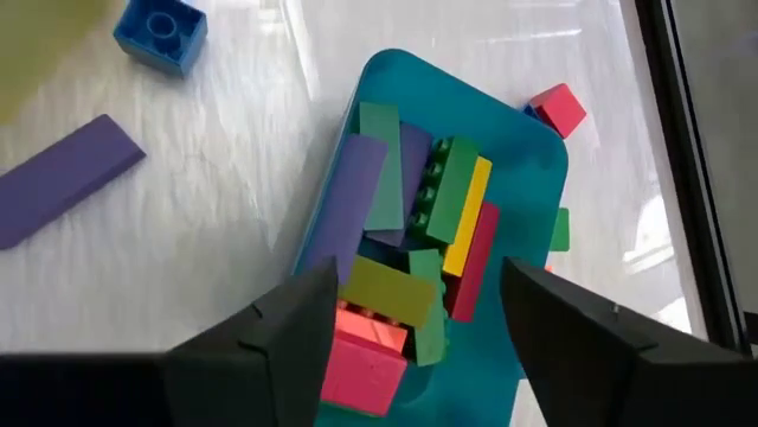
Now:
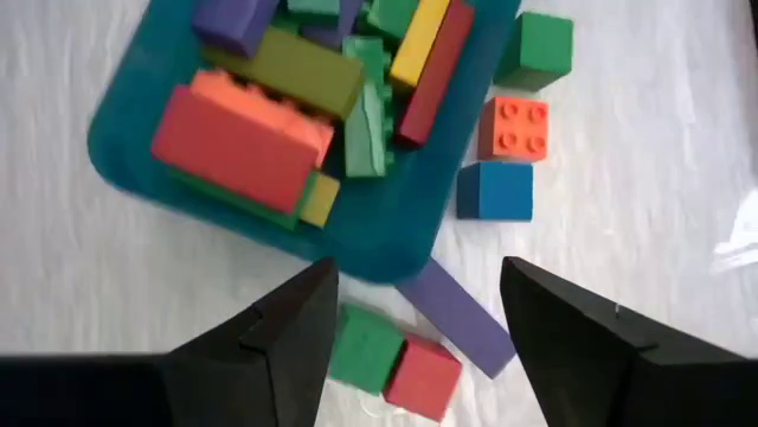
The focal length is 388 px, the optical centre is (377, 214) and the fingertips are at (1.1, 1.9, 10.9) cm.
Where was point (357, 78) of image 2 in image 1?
[429, 298]
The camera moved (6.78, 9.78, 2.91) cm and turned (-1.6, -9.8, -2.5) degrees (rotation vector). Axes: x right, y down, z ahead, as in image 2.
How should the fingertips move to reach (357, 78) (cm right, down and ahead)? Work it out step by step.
Match in image 1: (429, 298)
Lens distortion: small
With the camera's turn undone = (429, 298) rotated by (1.6, 9.8, 2.5) degrees = (495, 293)
Parallax in y = 293 − 78 = 215 px
Pixels from centre = 293 − 214 = 79 px
Depth = (focal length × move down − pixels from centre × move ahead) / parallax = (388 × 9.78 − 79 × 2.91) / 215 = (3794.64 − 229.89) / 215 = 3564.75 / 215 = 16.6 cm
Right of the camera = (x − centre x) × depth / focal length = (357 − 377) × 16.6 / 388 = -0.9 cm
Down from the camera = (y − centre y) × depth / focal length = (78 − 214) × 16.6 / 388 = -5.8 cm
From the fingertips = (right, down, depth) − fingertips = (-0.9, -5.8, 16.6) − (1.1, 1.9, 10.9) = (-2.0, -7.7, 5.7) cm
Between the fingers? no
